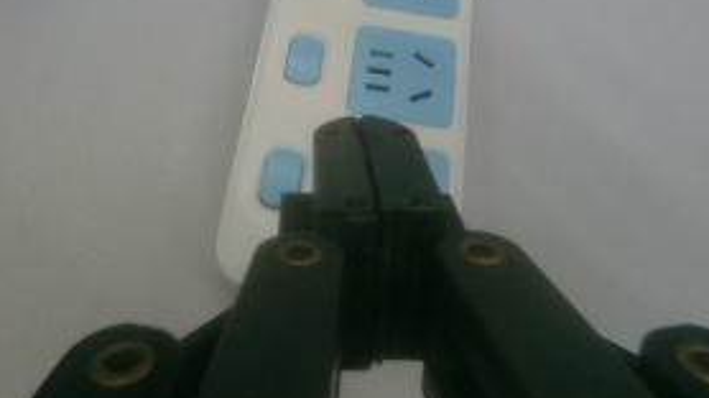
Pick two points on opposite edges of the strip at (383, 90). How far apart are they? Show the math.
Actual size ≈ 7.2 cm
Edge pixels: (255, 62), (466, 109)
Apparent size = √((466 - 255)² + (109 - 62)²) = 216 px
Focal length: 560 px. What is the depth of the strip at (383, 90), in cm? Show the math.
Depth = focal length · actual size / apparent size = 560 · 7.2 / 216 = 18.7 cm
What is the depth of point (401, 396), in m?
0.173
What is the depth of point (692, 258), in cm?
19.5
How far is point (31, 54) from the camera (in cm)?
21.4
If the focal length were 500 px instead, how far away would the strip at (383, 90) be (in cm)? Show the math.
Depth = focal length · actual size / apparent size = 500 · 7.2 / 216 = 16.7 cm
